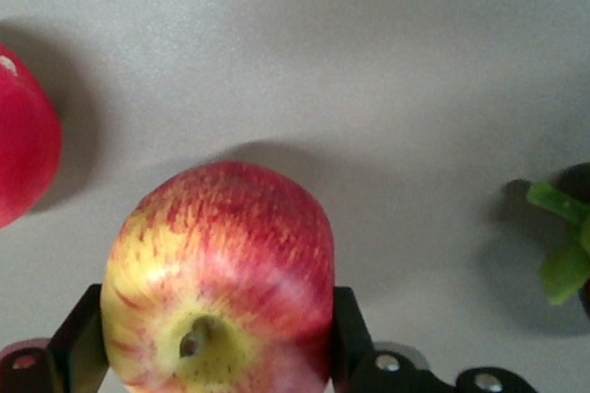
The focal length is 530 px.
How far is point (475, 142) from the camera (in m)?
0.184
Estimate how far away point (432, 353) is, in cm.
20.4
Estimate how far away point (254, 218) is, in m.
0.138
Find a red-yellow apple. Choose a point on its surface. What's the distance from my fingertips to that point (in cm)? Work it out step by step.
Where the fingertips would meet: at (219, 327), depth ≈ 16.4 cm
Red-yellow apple: at (216, 289), depth ≈ 12.9 cm
Forward = object depth - fingertip depth = 12.9 - 16.4 = -3.5 cm
Right of the fingertips ≈ 0.1 cm
Down from the fingertips ≈ -2.3 cm
Straight-line distance = √(forward² + right² + down²) = √((-3.5)² + 0.1² + (-2.3)²) = 4.2 cm
